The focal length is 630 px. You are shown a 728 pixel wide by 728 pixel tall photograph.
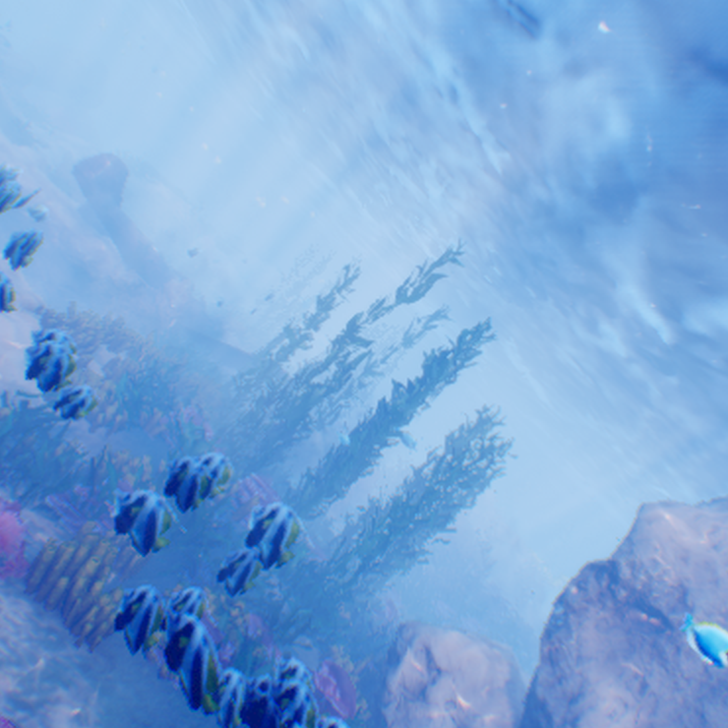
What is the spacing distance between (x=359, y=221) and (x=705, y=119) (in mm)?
44307

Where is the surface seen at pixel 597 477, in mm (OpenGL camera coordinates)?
(20947, -9800, -56713)

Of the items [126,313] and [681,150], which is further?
[126,313]

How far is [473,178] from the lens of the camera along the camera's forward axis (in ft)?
75.3

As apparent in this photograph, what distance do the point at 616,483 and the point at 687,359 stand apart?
3329 cm

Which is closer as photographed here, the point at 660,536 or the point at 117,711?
the point at 117,711

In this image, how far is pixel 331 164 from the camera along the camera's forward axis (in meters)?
43.8

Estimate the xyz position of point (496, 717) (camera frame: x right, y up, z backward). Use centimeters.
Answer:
(226, -585, -1108)

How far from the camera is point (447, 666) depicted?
1157 cm

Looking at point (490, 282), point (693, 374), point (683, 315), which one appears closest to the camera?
point (683, 315)

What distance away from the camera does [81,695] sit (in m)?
7.05

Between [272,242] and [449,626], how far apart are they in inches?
2390

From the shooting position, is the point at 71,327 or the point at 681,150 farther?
the point at 71,327

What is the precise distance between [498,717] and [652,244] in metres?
11.6

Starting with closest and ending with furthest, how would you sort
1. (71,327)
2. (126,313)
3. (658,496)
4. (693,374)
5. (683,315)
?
(71,327) < (683,315) < (693,374) < (126,313) < (658,496)

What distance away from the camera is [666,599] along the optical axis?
1109 centimetres

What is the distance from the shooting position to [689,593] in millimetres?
11031

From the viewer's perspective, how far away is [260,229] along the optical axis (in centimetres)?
6804

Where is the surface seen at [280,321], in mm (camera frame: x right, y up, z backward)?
(-5196, 2876, -39774)

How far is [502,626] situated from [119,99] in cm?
5898

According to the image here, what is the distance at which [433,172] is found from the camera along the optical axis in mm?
26250

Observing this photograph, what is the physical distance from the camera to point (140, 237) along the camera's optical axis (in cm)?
2487

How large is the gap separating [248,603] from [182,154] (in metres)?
60.7
